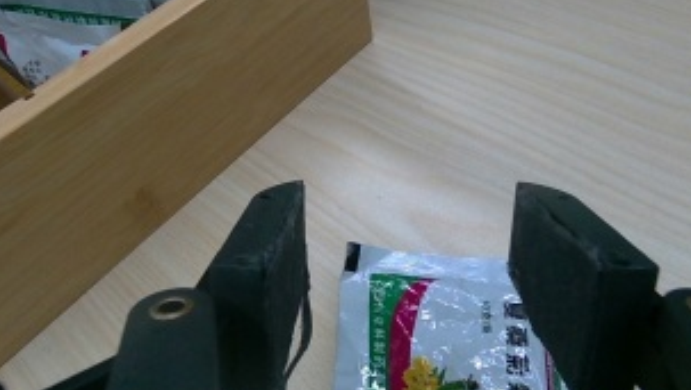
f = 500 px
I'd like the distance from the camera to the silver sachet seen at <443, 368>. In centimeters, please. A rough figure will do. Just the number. 15
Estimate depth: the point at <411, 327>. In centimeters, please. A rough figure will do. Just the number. 16
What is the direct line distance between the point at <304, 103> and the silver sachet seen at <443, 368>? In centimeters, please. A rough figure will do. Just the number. 15
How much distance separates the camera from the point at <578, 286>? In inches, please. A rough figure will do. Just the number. 3
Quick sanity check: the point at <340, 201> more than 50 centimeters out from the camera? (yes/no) No
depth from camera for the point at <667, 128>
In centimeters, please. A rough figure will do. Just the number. 21
